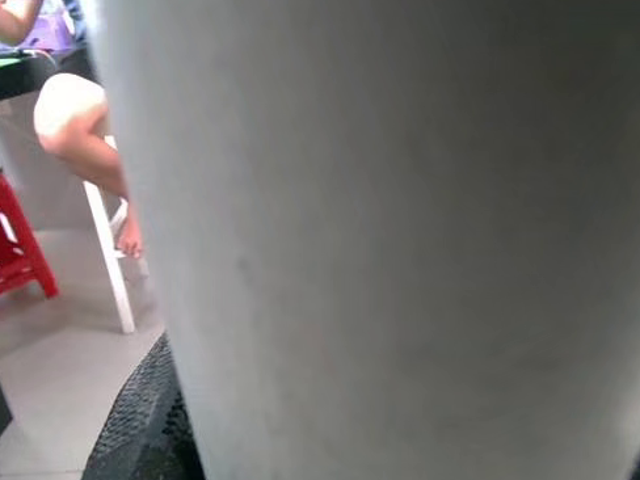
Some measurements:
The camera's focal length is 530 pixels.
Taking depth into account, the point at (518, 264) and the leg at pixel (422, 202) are 11 mm apart.
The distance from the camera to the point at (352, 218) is 48 mm.
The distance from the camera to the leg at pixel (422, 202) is 46 mm.
